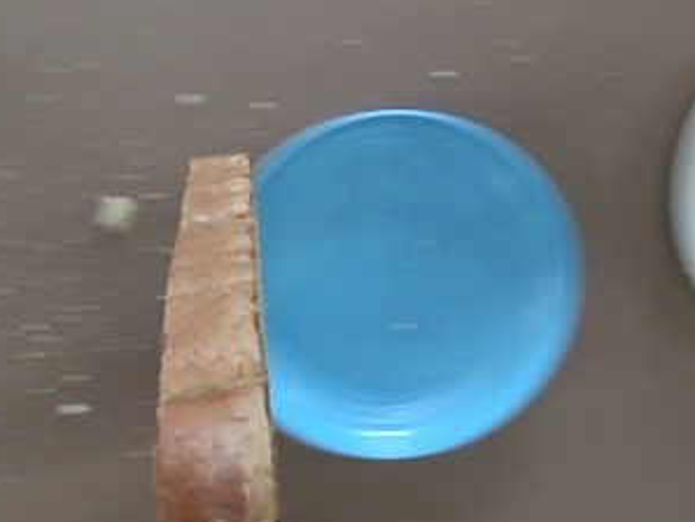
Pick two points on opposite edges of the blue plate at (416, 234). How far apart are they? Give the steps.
Actual size ≈ 19.5 cm
Edge pixels: (412, 111), (433, 453)
Size in pixels = √((433 - 412)² + (453 - 111)²) = 343 px
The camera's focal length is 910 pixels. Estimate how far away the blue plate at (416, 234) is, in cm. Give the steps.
Depth = focal length × actual size / size in pixels = 910 × 19.5 / 343 = 51.7 cm
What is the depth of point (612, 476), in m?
0.542
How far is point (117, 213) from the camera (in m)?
0.504
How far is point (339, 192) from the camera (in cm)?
49.0
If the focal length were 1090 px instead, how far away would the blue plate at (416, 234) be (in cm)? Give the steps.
Depth = focal length × actual size / size in pixels = 1090 × 19.5 / 343 = 62.0 cm
